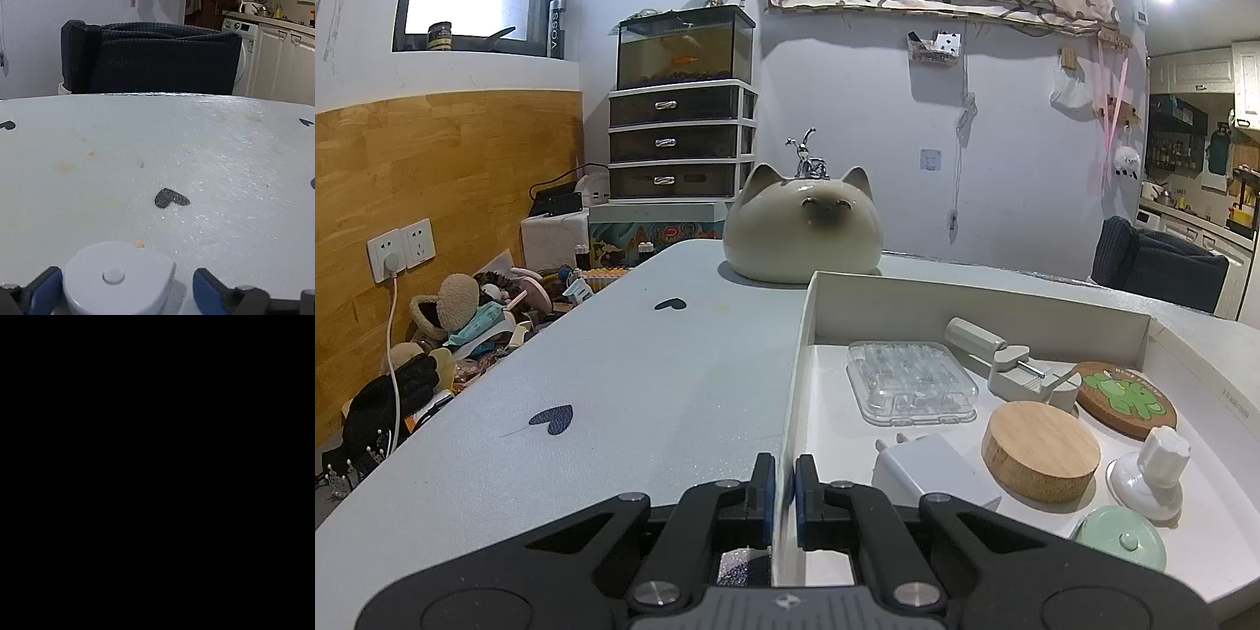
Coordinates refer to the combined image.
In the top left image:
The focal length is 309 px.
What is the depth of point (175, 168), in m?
0.270
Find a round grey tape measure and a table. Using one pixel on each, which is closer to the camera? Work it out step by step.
Round grey tape measure: at (118, 293), depth: about 14.4 cm
Table: at (207, 167), depth: about 27.6 cm
Comparison: 14.4 < 27.6
Closer: round grey tape measure
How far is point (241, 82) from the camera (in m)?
2.383
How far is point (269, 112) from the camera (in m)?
0.418
